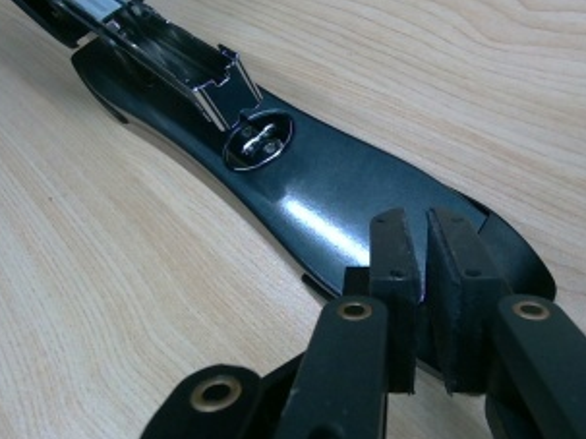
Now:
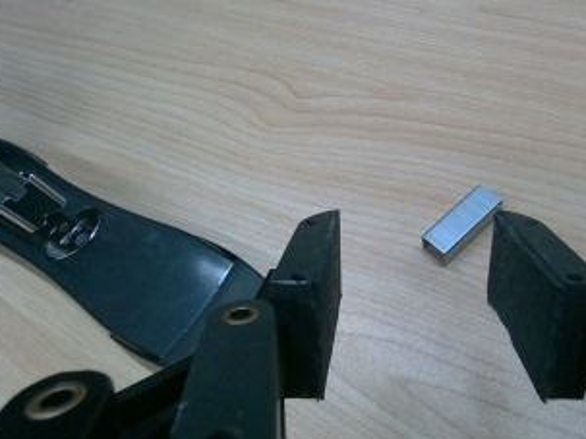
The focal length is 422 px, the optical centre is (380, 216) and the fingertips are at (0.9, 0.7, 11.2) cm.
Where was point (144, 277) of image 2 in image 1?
[351, 210]
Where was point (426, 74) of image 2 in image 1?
out of view
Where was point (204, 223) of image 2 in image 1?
[410, 151]
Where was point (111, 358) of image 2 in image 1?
[291, 302]
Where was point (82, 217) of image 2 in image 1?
[268, 122]
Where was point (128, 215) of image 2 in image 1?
[327, 129]
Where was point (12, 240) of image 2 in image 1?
[185, 137]
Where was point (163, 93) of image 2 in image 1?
out of view
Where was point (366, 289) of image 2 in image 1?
out of view
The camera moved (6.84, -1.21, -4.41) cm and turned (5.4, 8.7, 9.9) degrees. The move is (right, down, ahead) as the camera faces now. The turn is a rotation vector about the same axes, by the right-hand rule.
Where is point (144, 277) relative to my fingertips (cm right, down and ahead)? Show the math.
In image 1: (351, 210)
Lens distortion: small
With the camera's turn undone = (351, 210) rotated by (-5.4, -8.7, -9.9) degrees = (288, 261)
Shift in x = 288 - 144 = 144 px
Pixels from centre = 288 - 380 = -92 px
Depth = (focal length * move right - pixels from centre * move ahead) / shift = (422 * 6.84 - (-92) * (-4.41)) / 144 = (2886.48 - 405.72) / 144 = 2480.76 / 144 = 17.2 cm
Right of the camera = (x - centre x) * depth / focal length = (144 - 380) * 17.2 / 422 = -9.6 cm
Down from the camera = (y - centre y) * depth / focal length = (277 - 216) * 17.2 / 422 = 2.5 cm
From the fingertips = (right, down, depth) - fingertips = (-9.6, 2.5, 17.2) - (0.9, 0.7, 11.2) = (-10.5, 1.8, 6.0) cm
Between the fingers? no
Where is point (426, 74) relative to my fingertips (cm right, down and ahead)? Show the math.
In image 1: out of view, so can't triangulate
Depth by eye ≈ 23.6 cm
Right of the camera = (x - centre x) * depth / focal length = (426 - 380) * 23.6 / 422 = 2.6 cm
Down from the camera = (y - centre y) * depth / focal length = (74 - 216) * 23.6 / 422 = -7.9 cm
From the fingertips = (right, down, depth) - fingertips = (2.6, -7.9, 23.6) - (0.9, 0.7, 11.2) = (1.7, -8.6, 12.4) cm
Between the fingers? no
